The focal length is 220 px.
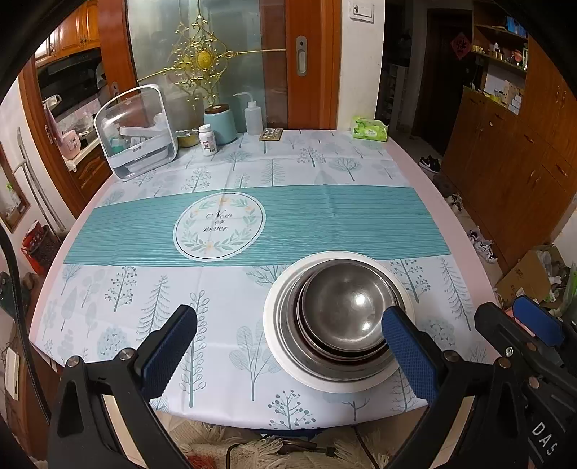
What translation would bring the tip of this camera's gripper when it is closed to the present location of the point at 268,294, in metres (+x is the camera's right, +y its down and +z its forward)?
(-0.027, 0.039, 0.195)

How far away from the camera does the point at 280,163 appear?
601 millimetres

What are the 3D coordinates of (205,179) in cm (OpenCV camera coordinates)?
(-22.5, -17.9, 56.4)

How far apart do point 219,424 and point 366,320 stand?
0.241m

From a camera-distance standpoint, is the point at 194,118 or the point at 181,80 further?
the point at 194,118

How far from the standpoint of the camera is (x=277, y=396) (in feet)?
0.800

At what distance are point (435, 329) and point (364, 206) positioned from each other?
0.987 feet

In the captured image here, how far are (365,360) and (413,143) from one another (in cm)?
311.5

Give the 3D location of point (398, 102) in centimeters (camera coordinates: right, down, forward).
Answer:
(157.3, -200.8, 237.0)

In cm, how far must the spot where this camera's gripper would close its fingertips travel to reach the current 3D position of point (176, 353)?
7.0

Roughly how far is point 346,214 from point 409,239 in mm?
147

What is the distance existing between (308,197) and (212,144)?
15.11 inches

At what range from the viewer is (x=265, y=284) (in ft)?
1.172

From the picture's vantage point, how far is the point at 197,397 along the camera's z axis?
0.777 feet

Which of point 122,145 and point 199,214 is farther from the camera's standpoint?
point 122,145

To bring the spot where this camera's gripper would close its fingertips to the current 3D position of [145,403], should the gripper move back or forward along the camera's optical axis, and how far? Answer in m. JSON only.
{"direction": "back", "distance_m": 0.086}

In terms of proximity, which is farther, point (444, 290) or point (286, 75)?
point (286, 75)

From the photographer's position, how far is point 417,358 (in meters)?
0.070

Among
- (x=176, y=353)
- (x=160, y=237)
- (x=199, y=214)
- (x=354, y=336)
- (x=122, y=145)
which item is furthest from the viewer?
(x=122, y=145)

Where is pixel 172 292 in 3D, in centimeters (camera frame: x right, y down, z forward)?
(-20.0, 8.3, 34.7)

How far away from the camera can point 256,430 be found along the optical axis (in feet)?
0.719

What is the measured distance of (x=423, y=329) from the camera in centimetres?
28.8

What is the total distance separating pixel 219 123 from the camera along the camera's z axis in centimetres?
63.9

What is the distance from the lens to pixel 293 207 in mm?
476

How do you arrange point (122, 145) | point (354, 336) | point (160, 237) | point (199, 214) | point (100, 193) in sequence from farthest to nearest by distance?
point (100, 193) > point (122, 145) > point (199, 214) > point (160, 237) > point (354, 336)

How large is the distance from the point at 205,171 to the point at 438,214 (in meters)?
0.646

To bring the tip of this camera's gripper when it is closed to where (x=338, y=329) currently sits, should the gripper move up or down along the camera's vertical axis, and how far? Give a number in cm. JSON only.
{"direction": "down", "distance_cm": 6.1}
